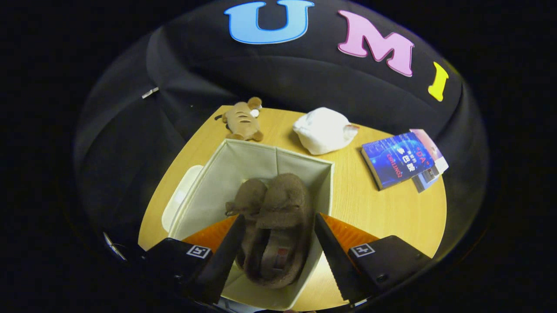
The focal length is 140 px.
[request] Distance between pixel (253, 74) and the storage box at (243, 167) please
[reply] approximately 484 millimeters
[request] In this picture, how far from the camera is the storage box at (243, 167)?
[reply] approximately 289 millimeters
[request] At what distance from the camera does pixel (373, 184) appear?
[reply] approximately 357 millimeters
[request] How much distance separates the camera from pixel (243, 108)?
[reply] approximately 490 millimeters
